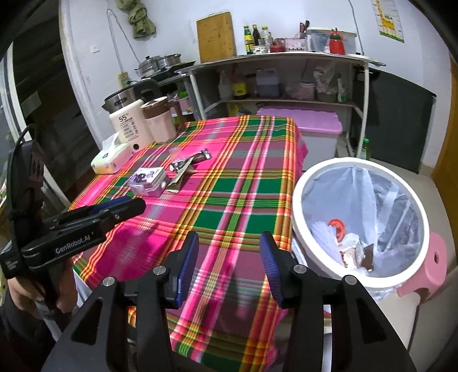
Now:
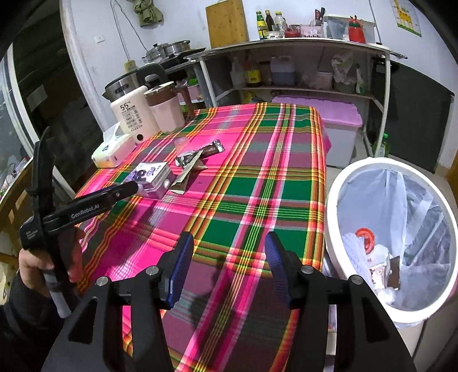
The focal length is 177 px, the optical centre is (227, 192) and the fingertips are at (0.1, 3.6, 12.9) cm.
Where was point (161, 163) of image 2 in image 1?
[158, 168]
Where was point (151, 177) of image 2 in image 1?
[151, 179]
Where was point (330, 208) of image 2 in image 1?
[296, 198]
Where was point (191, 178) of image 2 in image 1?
[184, 180]
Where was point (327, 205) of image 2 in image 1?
[293, 196]
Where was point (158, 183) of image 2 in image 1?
[156, 184]
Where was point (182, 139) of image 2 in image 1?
[175, 148]
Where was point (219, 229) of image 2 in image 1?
[207, 217]
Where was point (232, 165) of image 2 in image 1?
[217, 169]
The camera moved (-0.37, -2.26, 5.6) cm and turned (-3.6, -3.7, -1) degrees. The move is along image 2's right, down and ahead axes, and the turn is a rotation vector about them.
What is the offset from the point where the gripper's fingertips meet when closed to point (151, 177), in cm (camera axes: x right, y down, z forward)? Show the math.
Same point in image 1: (151, 179)
Lens distortion: too large to triangulate
Estimated depth: about 24.7 cm
Right of the camera: about -11.4 cm
Down from the camera: about -2.3 cm
From the fingertips = (right, down, depth) - fingertips = (-11.4, -2.3, 24.7) - (0.1, 3.6, 12.9) = (-11.5, -5.9, 11.8) cm
Would the fingertips close on that exact spot? no
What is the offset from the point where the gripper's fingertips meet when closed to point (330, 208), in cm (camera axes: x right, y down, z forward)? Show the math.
Same point in image 1: (296, 198)
Lens distortion: too large to triangulate
Estimated depth: about 17.0 cm
Right of the camera: about 11.4 cm
Down from the camera: about 1.8 cm
From the fingertips = (right, down, depth) - fingertips = (11.4, 1.8, 17.0) - (0.1, 3.6, 12.9) = (11.3, -1.8, 4.1) cm
Would the fingertips close on that exact spot? no
